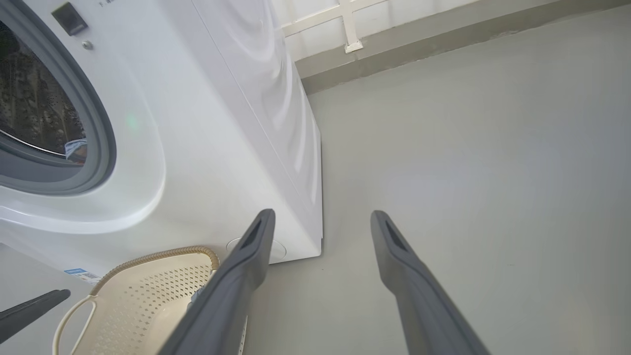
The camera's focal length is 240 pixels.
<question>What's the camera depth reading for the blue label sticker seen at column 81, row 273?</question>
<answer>0.50 m.</answer>
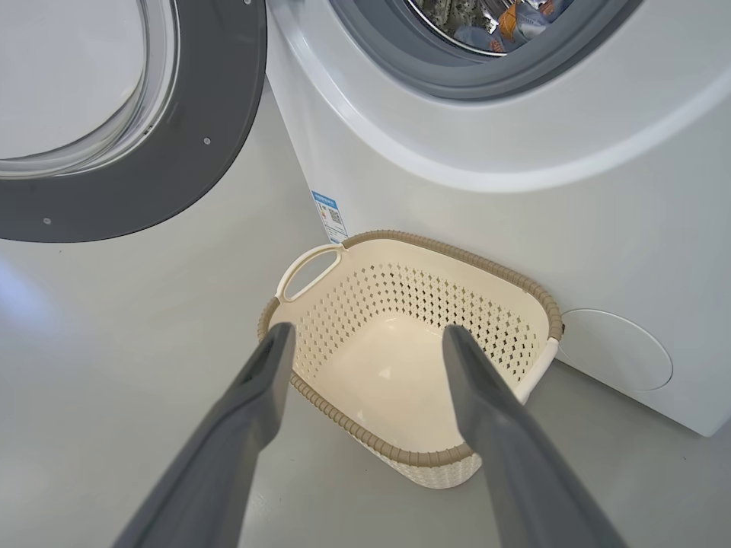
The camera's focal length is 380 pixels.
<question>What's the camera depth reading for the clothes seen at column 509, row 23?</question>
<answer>0.33 m.</answer>
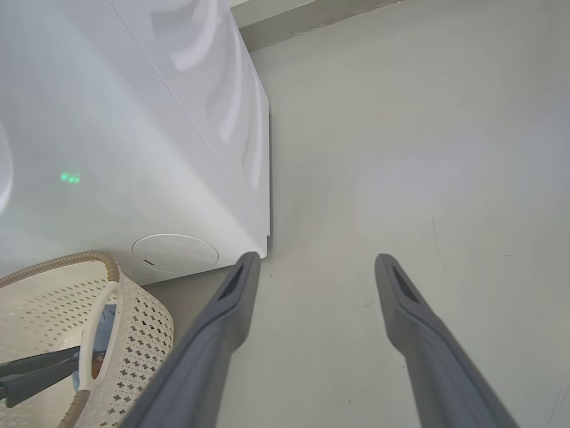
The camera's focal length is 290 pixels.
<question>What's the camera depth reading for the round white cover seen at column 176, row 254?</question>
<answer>0.39 m.</answer>
